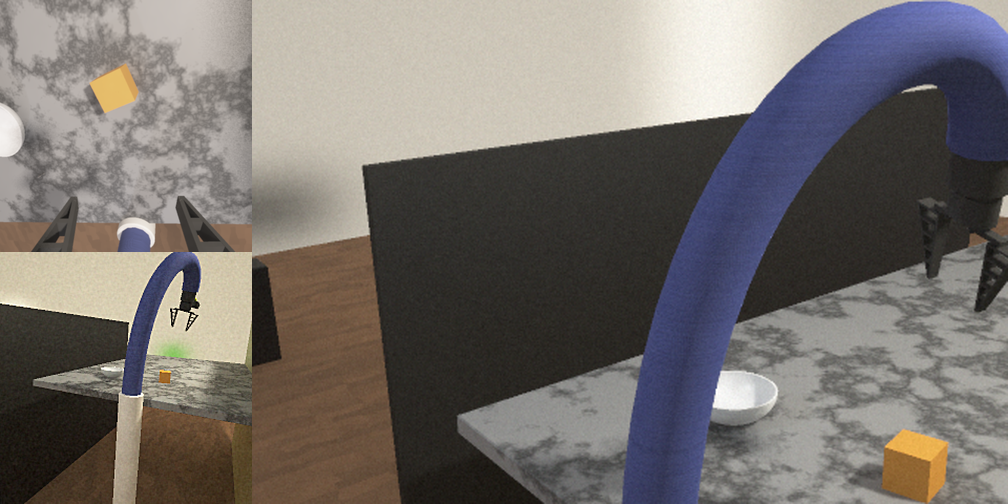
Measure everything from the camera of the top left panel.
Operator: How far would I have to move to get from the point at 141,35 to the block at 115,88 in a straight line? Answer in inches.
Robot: The distance separating the point at 141,35 and the block at 115,88 is roughly 3.9 in.
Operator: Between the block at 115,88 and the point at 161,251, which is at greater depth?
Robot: Comparing how far the block at 115,88 and the point at 161,251 are from the camera, the farther is the point at 161,251.
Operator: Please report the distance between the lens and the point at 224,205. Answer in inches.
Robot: From the lens, the point at 224,205 is about 17.5 in away.
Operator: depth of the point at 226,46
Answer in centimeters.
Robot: The z-distance from the camera to the point at 226,46 is 33.0 cm.
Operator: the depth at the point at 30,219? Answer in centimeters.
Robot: From the viewpoint of this photo, the point at 30,219 is 57.2 cm away.
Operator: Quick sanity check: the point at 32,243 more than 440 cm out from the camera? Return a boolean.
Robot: false
